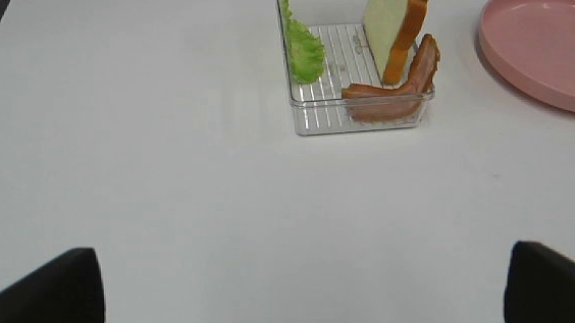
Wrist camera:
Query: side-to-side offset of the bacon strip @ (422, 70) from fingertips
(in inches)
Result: 4.6 inches right
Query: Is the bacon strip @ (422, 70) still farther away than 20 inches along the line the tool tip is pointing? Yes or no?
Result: no
